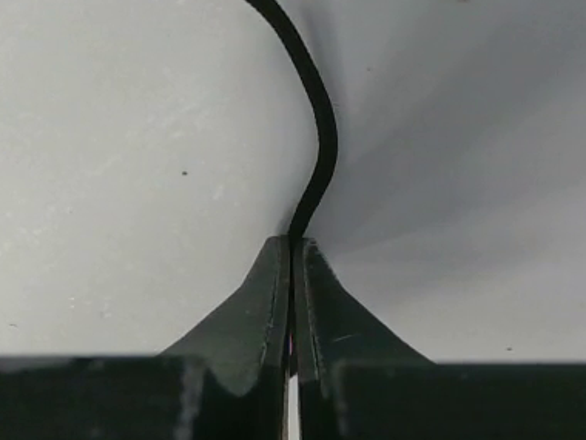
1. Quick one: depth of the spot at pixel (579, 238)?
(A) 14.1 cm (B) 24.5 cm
(A)
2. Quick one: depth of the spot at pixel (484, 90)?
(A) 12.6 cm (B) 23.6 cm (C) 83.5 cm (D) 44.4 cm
(A)
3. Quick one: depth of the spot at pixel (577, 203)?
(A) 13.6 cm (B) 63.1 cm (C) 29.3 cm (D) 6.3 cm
(A)
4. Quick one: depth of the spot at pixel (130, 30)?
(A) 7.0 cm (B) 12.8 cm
(B)
